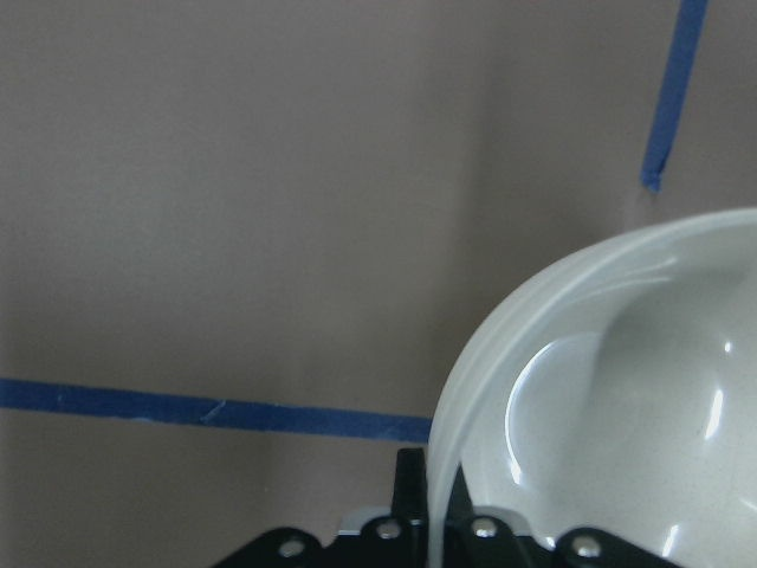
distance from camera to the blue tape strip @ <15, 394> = 19 centimetres
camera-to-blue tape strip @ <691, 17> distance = 19 centimetres
